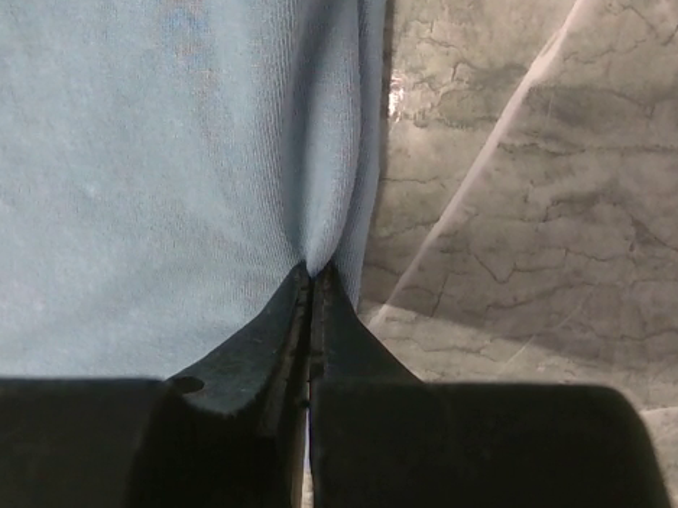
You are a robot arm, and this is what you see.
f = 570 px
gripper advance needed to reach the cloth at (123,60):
3 centimeters
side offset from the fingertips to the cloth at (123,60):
5 centimeters left
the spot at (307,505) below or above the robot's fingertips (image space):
below
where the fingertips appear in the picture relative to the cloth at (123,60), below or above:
below
